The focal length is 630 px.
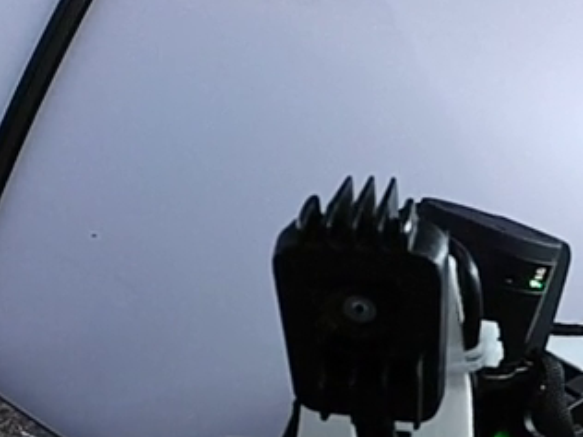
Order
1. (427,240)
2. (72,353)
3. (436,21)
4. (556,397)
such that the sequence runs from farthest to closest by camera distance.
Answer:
(72,353) → (436,21) → (556,397) → (427,240)

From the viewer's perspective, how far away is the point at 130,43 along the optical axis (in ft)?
2.615

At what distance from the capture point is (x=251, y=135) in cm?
75.6

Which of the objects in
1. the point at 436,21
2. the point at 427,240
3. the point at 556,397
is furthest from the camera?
the point at 436,21

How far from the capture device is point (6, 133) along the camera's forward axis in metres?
0.797

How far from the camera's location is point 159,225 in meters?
0.770

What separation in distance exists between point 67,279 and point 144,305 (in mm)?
117

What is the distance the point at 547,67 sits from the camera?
0.697 meters

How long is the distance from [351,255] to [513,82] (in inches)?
25.57

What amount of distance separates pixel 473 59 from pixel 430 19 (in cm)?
7.1

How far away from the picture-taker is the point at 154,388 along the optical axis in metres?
0.755

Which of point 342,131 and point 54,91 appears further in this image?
point 54,91

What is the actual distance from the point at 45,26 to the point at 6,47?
0.241ft

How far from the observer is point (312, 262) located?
133mm

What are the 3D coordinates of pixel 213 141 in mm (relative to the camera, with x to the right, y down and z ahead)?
(-95, -95, 764)

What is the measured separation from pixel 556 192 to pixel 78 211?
590mm

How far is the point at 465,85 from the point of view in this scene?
0.714m

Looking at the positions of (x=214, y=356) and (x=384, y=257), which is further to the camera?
(x=214, y=356)

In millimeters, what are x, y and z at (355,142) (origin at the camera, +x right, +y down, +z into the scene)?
(74, -88, 733)

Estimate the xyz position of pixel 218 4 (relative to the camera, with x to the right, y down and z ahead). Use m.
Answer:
(-0.093, -0.274, 0.777)

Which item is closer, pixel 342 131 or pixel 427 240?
pixel 427 240

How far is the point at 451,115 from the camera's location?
0.715m

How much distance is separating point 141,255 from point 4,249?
0.699 feet
